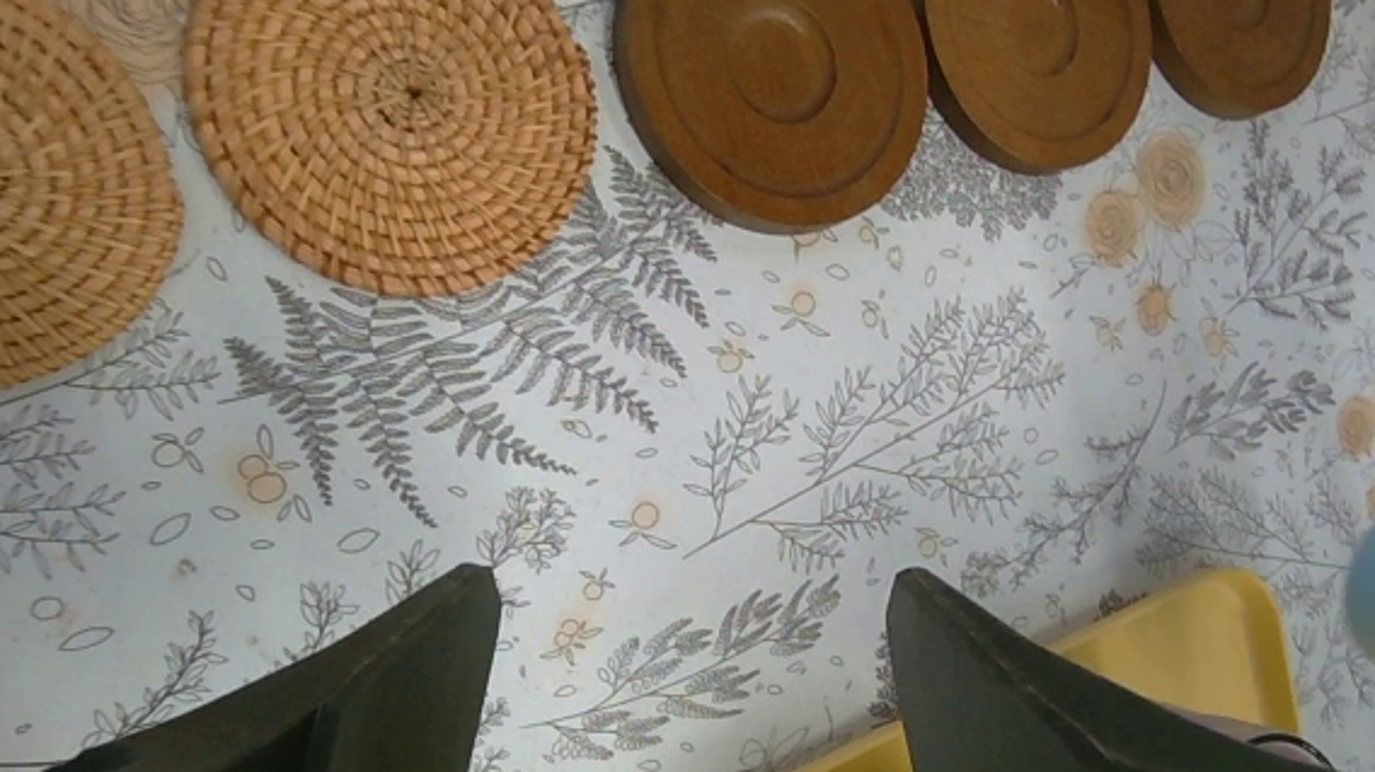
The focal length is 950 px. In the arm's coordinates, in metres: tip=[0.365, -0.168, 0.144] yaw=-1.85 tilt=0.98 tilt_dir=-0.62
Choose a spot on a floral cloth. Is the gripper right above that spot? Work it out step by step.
Floral cloth: at (1151, 366)
Going straight down, the gripper lands at: (492, 542)
Gap right in the picture ≈ 0.264 m
Gap up in the picture ≈ 0.065 m
Picture right, in the arm's axes = (cos(yaw), sin(yaw)) = (cos(-1.85), sin(-1.85)) = (-0.276, -0.961)
Picture up, in the arm's axes = (-sin(yaw), cos(yaw)) = (0.961, -0.276)
Move = gap right × picture right + gap up × picture up = 0.264 × (-0.276, -0.961) + 0.065 × (0.961, -0.276) = (-0.010, -0.272) m
Goal = tip + move = (0.365, -0.168) + (-0.010, -0.272) = (0.355, -0.440) m
Distance to move = √((-0.010)² + (-0.272)²) = 0.272 m
Lined up (within 0.02 m)? 0.272 ≥ 0.02, so no
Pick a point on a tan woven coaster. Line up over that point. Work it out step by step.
Tan woven coaster: at (393, 88)
Going straight down, the gripper lands at: (492, 542)
Gap right in the picture ≈ -0.029 m
Gap up in the picture ≈ 0.124 m
Picture right, in the arm's axes = (cos(yaw), sin(yaw)) = (cos(-1.85), sin(-1.85)) = (-0.276, -0.961)
Picture up, in the arm's axes = (-sin(yaw), cos(yaw)) = (0.961, -0.276)
Move = gap right × picture right + gap up × picture up = -0.029 × (-0.276, -0.961) + 0.124 × (0.961, -0.276) = (0.127, -0.006) m
Goal = tip + move = (0.365, -0.168) + (0.127, -0.006) = (0.492, -0.174) m
Distance to move = √(0.127² + (-0.006)²) = 0.127 m
Already lined up (within 0.02 m)? 0.127 ≥ 0.02, so no
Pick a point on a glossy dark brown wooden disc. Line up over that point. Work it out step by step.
Glossy dark brown wooden disc: at (768, 39)
Going straight down, the gripper lands at: (492, 542)
Gap right in the picture ≈ 0.084 m
Gap up in the picture ≈ 0.158 m
Picture right, in the arm's axes = (cos(yaw), sin(yaw)) = (cos(-1.85), sin(-1.85)) = (-0.276, -0.961)
Picture up, in the arm's axes = (-sin(yaw), cos(yaw)) = (0.961, -0.276)
Move = gap right × picture right + gap up × picture up = 0.084 × (-0.276, -0.961) + 0.158 × (0.961, -0.276) = (0.129, -0.124) m
Goal = tip + move = (0.365, -0.168) + (0.129, -0.124) = (0.494, -0.292) m
Distance to move = √(0.129² + (-0.124)²) = 0.179 m
Already lined up (within 0.02 m)? 0.179 ≥ 0.02, so no
